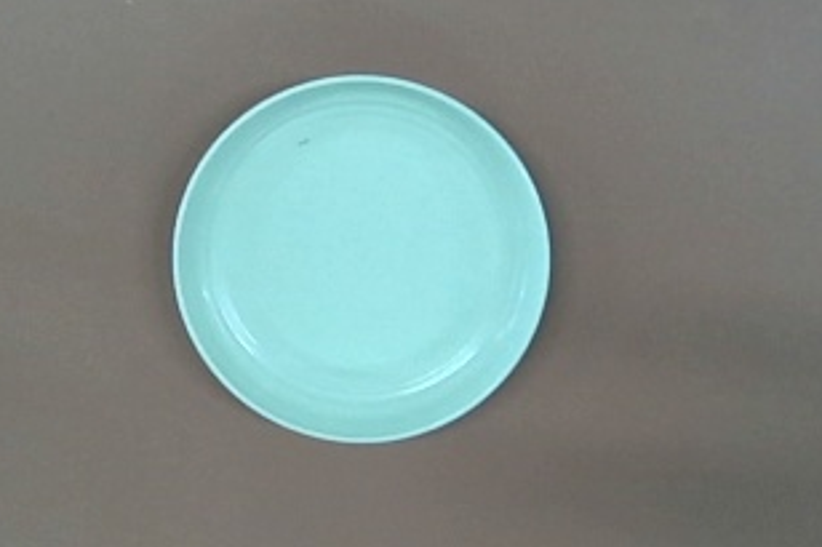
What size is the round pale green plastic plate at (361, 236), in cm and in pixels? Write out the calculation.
Real span ≈ 19.7 cm
Edges: (174, 258), (548, 258)
Span in the image = 548 - 174 = 374 px
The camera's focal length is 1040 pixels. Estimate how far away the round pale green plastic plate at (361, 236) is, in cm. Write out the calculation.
Distance = focal length × real span / span in the image = 1040 × 19.7 / 374 = 54.8 cm
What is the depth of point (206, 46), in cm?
54.4
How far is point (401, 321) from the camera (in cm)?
57.3
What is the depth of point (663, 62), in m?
0.537
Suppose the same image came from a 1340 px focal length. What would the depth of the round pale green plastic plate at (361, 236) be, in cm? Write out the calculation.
Distance = focal length × real span / span in the image = 1340 × 19.7 / 374 = 70.6 cm
